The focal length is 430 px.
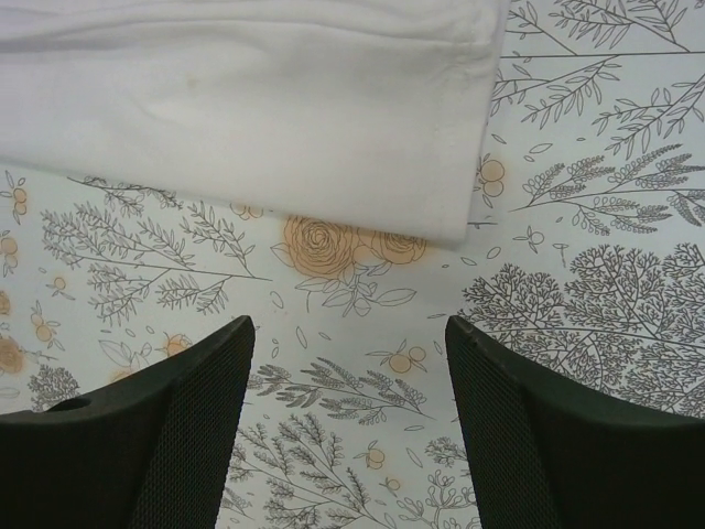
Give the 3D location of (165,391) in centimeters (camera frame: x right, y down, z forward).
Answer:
(-3.6, 2.4, 8.3)

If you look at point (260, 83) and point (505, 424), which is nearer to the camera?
point (505, 424)

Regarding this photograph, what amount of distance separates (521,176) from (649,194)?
5.2 cm

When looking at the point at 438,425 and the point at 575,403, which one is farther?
the point at 438,425

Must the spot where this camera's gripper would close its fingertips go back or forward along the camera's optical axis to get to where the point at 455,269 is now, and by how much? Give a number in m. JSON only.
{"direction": "forward", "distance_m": 0.060}

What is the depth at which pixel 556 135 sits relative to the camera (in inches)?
7.25

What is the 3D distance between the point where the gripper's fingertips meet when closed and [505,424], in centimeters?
6.8

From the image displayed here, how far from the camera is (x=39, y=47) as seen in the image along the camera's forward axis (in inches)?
9.27

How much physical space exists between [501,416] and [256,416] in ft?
0.646

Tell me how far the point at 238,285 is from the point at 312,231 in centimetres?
5.5

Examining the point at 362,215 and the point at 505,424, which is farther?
the point at 362,215

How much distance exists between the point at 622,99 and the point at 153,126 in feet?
0.734

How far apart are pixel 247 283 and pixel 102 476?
0.180m

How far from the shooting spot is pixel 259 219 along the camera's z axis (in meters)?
0.228

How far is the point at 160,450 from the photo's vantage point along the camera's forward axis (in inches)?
3.10

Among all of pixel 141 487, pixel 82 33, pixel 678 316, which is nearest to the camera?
pixel 141 487

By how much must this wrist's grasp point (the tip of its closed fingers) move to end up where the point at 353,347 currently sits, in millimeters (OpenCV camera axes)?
(1, 23, 83)

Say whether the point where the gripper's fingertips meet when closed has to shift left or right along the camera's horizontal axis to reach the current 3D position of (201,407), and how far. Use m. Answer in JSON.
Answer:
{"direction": "left", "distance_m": 0.033}

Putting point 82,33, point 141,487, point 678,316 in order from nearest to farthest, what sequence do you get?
point 141,487 → point 678,316 → point 82,33

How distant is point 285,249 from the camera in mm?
229

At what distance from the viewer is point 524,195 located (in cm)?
19.3

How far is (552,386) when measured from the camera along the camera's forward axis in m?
0.086

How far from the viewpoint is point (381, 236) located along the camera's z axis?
0.214 metres

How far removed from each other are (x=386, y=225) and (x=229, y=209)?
85mm

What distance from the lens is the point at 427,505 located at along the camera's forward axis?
0.244 metres

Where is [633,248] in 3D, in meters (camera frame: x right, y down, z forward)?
(0.123, -0.009, 0.187)

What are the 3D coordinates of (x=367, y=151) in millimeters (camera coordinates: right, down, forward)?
(7, -56, 206)
